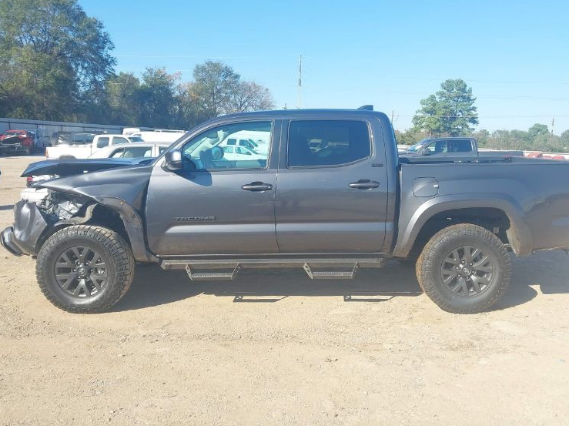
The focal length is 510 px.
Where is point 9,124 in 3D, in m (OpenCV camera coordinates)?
(-23.45, -7.57, 43.78)

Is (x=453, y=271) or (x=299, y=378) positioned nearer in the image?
(x=299, y=378)

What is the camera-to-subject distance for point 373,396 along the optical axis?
3.52 m

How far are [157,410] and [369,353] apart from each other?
1728 mm

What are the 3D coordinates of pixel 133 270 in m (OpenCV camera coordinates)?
(-1.51, 0.58, 5.13)

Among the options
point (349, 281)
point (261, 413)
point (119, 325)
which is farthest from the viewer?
point (349, 281)

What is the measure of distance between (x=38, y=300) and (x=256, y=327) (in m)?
2.46

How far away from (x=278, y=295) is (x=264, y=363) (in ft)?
5.11

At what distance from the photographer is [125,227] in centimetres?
512

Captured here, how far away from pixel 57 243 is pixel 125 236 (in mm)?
644

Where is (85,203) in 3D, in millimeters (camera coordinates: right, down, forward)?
(-2006, -94, 5162)

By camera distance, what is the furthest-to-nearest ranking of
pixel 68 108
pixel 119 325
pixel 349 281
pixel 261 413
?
1. pixel 68 108
2. pixel 349 281
3. pixel 119 325
4. pixel 261 413

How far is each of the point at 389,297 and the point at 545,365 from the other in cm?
179

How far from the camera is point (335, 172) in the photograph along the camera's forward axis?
16.2 feet

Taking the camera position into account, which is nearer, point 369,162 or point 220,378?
point 220,378

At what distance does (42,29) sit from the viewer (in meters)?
53.7

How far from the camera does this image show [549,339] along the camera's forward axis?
4382 mm

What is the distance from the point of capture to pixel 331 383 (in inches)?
146

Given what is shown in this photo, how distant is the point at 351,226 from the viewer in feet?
16.2

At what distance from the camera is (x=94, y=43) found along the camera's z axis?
56.6m

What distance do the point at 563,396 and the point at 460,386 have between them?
0.68 m

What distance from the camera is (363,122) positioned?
5.11 meters

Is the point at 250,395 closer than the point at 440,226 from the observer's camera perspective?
Yes
